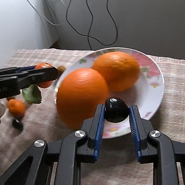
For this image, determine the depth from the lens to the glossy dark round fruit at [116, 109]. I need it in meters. 0.115
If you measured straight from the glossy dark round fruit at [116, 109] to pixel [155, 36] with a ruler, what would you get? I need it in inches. 19.8
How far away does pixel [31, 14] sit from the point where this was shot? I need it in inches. 21.1
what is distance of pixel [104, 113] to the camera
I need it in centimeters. 11.7
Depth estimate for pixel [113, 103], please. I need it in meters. 0.120
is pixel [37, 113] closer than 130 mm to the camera no
